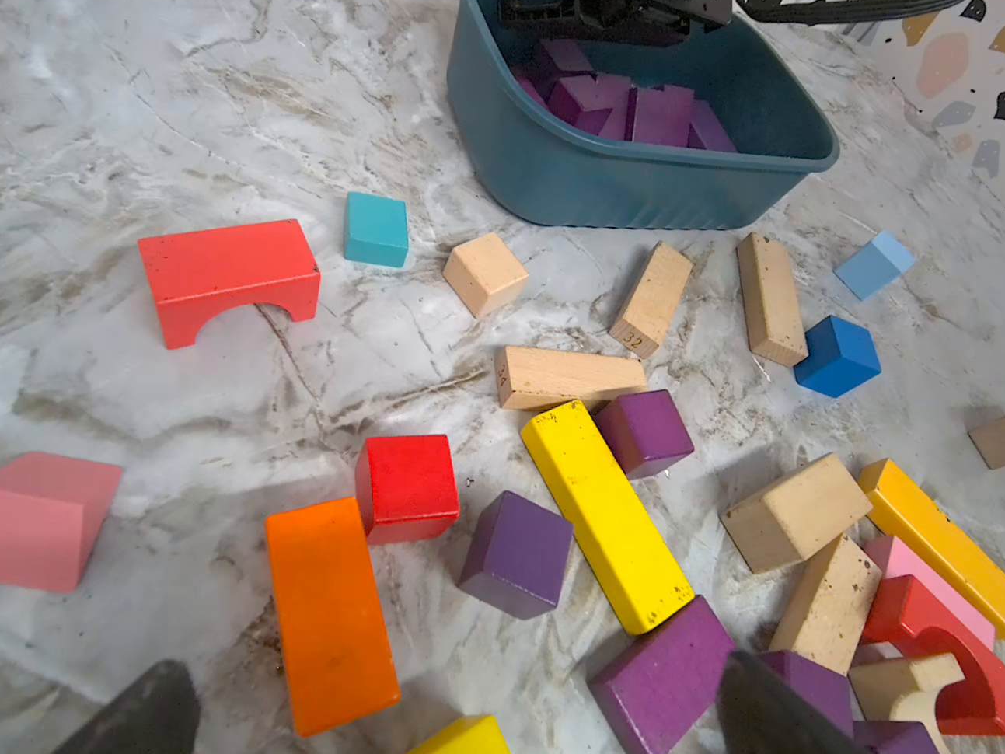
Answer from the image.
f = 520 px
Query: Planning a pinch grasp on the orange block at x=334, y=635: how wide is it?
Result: 3 cm
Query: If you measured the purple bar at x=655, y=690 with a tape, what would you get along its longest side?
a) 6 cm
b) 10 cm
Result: a) 6 cm
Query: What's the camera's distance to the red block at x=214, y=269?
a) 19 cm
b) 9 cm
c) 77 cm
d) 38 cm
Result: a) 19 cm
